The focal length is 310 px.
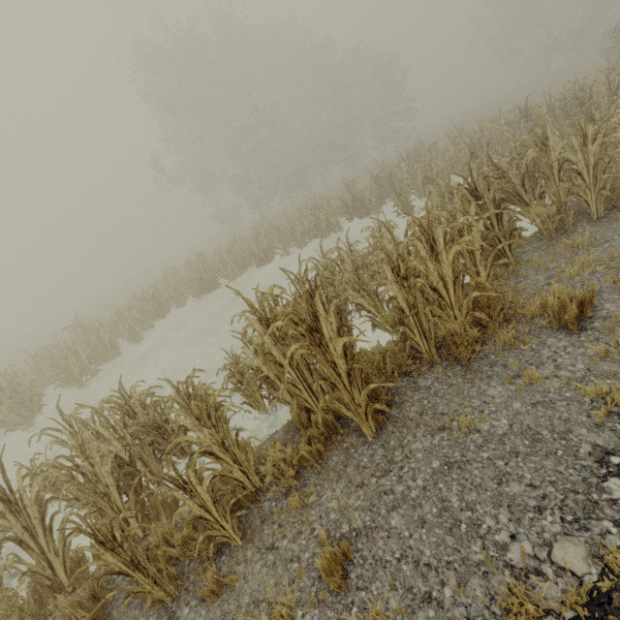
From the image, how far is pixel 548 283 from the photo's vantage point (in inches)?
174

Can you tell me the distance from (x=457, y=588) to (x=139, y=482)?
13.8ft

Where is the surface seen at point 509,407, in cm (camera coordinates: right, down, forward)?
(196, 96, 305)

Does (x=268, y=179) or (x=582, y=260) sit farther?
(x=268, y=179)

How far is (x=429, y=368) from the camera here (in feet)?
13.1

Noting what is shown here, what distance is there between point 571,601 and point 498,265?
4876mm

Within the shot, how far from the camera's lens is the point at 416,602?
212 centimetres

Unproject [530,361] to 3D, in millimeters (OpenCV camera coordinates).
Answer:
(2422, 569, 3406)

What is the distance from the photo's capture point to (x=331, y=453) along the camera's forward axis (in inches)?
138

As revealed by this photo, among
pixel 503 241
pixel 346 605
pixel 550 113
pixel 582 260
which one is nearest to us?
pixel 346 605

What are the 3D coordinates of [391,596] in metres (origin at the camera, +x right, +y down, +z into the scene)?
(0.58, 2.03, 2.20)

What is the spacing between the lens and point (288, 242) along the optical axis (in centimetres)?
1705

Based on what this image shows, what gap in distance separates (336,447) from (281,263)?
530 inches

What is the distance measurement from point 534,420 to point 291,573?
2.53 metres

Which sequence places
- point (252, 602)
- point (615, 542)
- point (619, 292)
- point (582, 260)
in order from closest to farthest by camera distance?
point (615, 542) < point (252, 602) < point (619, 292) < point (582, 260)

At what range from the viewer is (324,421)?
3.74 metres

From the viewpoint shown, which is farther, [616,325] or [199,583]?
[616,325]

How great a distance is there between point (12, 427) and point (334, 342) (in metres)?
12.6

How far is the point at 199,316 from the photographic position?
14.8 meters

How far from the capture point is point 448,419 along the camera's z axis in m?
3.23

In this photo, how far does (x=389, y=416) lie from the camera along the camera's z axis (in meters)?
3.61

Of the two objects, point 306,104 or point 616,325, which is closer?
point 616,325
